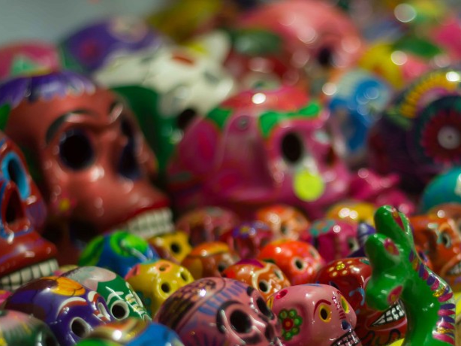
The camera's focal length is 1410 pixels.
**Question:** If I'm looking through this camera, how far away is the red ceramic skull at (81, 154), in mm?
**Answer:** approx. 758 mm

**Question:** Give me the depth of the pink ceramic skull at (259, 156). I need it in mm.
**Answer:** approx. 791 mm

